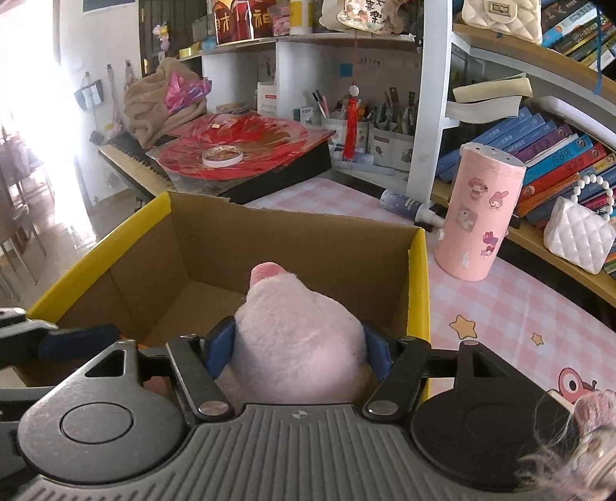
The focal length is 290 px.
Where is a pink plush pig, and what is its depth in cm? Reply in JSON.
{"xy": [298, 347], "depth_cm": 10.5}
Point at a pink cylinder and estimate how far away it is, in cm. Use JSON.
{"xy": [491, 176], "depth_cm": 24.9}
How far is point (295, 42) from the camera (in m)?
0.574
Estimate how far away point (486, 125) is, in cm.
37.7
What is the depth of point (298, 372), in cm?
10.1
